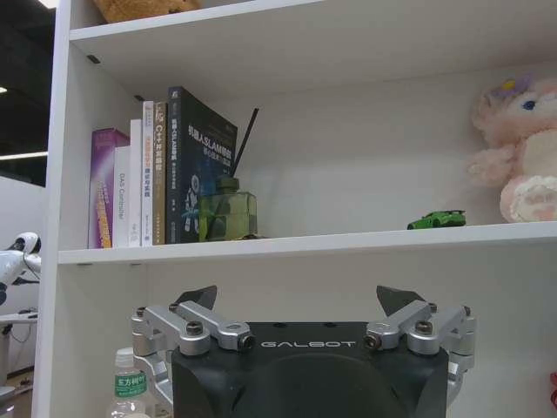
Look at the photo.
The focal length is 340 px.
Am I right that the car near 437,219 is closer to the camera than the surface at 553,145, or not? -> Yes.
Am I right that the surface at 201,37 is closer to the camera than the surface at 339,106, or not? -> Yes.
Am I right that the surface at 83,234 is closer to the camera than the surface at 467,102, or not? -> Yes.
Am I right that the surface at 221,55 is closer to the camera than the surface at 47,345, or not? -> No.
